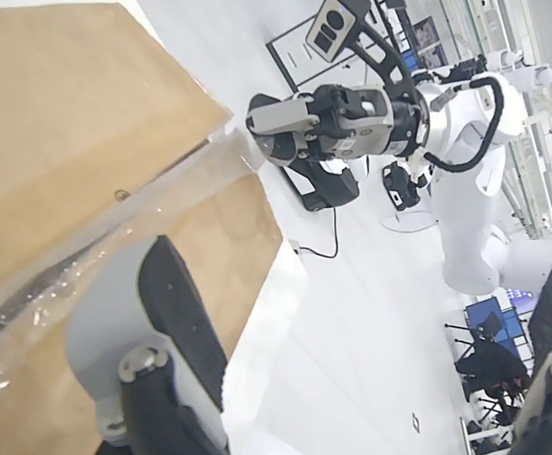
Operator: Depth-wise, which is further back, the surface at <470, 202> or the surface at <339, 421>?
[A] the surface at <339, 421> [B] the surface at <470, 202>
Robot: A
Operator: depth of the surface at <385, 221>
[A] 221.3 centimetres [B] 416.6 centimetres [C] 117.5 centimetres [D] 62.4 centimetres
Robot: B
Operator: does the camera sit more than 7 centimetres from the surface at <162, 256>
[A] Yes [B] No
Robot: A
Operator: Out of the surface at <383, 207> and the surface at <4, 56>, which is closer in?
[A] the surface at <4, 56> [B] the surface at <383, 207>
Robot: A
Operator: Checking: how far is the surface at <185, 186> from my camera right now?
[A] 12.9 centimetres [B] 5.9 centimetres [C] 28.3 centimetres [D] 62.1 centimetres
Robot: C
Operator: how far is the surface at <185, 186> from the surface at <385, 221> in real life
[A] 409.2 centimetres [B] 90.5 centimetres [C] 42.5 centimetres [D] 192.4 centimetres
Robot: A
